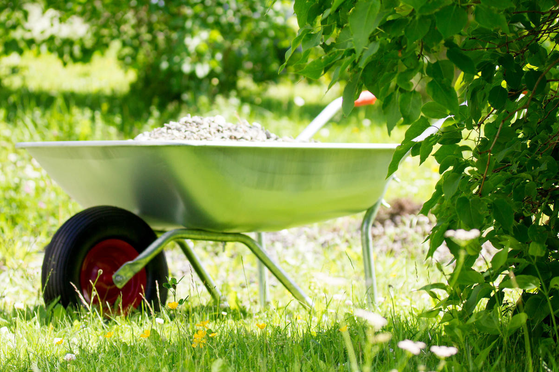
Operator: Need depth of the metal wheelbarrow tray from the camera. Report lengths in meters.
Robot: 2.46
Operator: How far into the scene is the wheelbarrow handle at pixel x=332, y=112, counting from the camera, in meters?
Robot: 2.82
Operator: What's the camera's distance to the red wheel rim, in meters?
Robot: 2.57
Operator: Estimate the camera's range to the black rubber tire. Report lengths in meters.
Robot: 2.43
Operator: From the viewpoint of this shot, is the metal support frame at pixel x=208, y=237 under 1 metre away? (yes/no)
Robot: no
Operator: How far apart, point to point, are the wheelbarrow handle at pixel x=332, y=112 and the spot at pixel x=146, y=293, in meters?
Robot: 0.84
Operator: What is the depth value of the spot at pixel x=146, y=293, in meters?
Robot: 2.56
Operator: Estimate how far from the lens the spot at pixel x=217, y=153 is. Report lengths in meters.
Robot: 2.29
